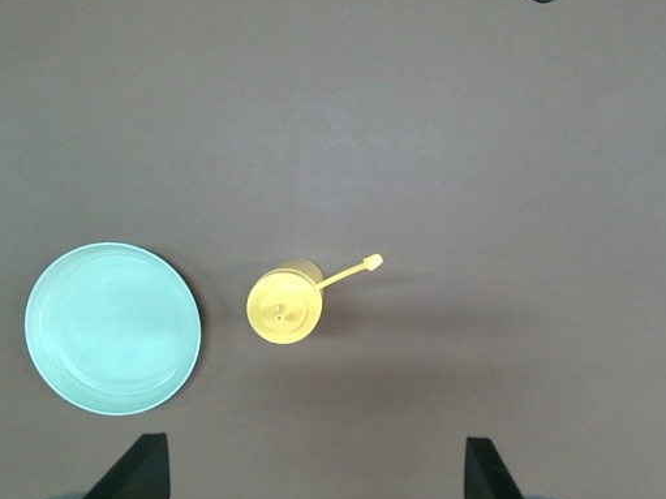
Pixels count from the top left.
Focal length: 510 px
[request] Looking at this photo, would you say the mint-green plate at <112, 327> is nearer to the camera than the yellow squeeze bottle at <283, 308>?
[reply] No
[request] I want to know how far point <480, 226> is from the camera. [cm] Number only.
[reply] 57.7
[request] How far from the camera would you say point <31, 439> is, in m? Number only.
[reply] 0.613
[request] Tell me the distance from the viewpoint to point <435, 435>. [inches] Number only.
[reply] 23.4
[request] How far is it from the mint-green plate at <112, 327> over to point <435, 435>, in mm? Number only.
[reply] 403
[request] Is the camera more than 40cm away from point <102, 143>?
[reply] Yes
